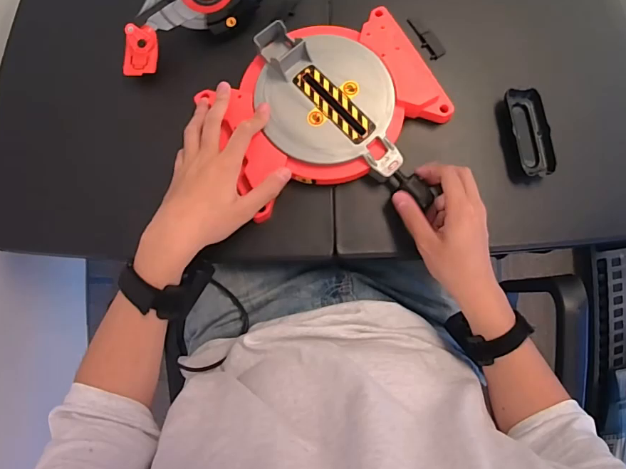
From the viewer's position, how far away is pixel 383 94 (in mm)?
437

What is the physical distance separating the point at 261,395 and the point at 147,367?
11.0cm

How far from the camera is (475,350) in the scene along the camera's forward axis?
1.333 ft

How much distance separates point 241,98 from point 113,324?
0.854ft

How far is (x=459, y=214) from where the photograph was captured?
0.394m

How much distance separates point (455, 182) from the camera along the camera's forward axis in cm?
40.4

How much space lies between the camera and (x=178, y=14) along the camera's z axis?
1.425ft

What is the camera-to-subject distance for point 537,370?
14.76 inches

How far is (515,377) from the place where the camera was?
38.0 cm

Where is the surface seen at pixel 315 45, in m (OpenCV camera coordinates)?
(0.002, -0.200, 0.436)

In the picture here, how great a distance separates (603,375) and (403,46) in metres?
1.114

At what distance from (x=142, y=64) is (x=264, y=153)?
0.604ft

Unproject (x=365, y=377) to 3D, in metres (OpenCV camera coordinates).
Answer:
(0.042, 0.119, 0.347)

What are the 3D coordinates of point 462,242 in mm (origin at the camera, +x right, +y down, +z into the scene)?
(138, 10, 392)

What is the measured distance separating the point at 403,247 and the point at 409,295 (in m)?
0.084

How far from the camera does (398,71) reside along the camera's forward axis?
0.439 meters

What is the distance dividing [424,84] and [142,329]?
0.377 m

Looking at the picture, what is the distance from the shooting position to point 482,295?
1.282 feet
